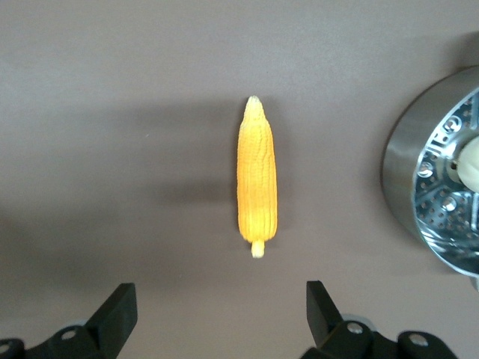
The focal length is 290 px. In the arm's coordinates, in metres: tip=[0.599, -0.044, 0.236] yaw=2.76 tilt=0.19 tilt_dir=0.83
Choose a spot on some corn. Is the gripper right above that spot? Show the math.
Corn: at (257, 180)
Going straight down, the gripper lands at: (241, 183)
Error right in the image ≈ 0.019 m
Error up in the image ≈ 0.006 m
Image right, in the arm's axes = (cos(yaw), sin(yaw)) = (cos(2.76), sin(2.76)) = (-0.928, 0.372)
Image up, in the arm's axes = (-sin(yaw), cos(yaw)) = (-0.372, -0.928)
Move = error right · image right + error up · image up = 0.019 · (-0.928, 0.372) + 0.006 · (-0.372, -0.928) = (-0.020, 0.001) m
Target = tip + move = (0.599, -0.044) + (-0.020, 0.001) = (0.579, -0.043) m
Distance to move = √((-0.020)² + 0.001²) = 0.02002 m
Lined up (within 0.02 m)? 0.02002 ≥ 0.02, so no
